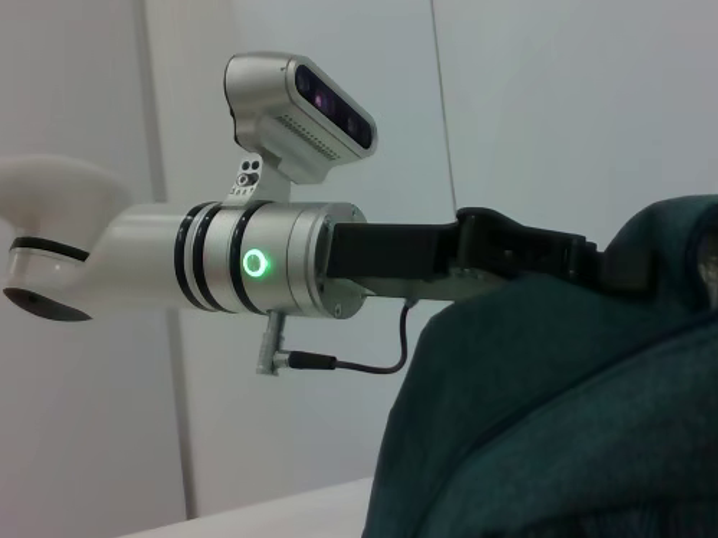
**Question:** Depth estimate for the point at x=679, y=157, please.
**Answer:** The point at x=679, y=157 sits about 578 millimetres away.

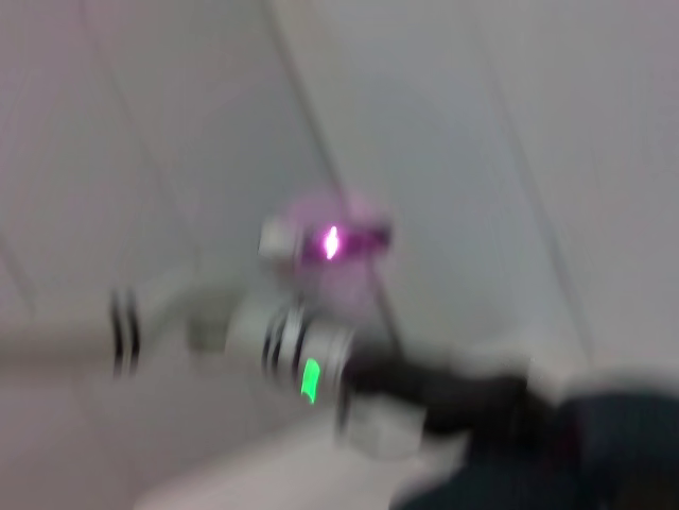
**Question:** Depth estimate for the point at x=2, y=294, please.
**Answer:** The point at x=2, y=294 sits about 1186 millimetres away.

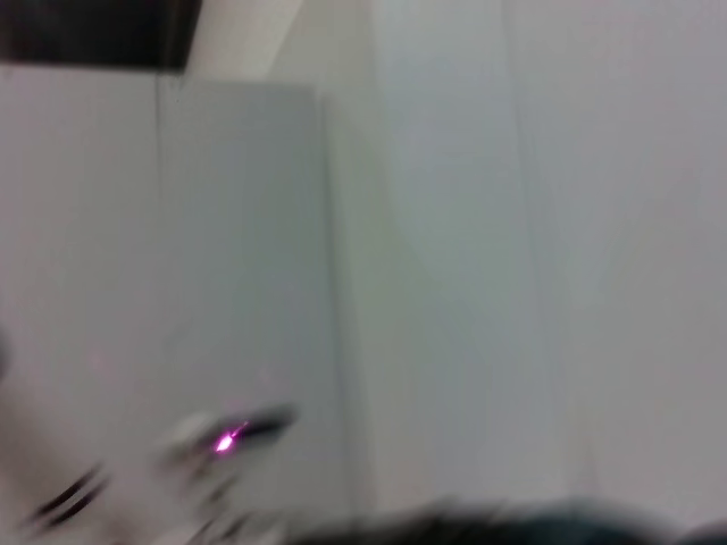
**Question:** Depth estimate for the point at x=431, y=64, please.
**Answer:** The point at x=431, y=64 sits about 722 millimetres away.

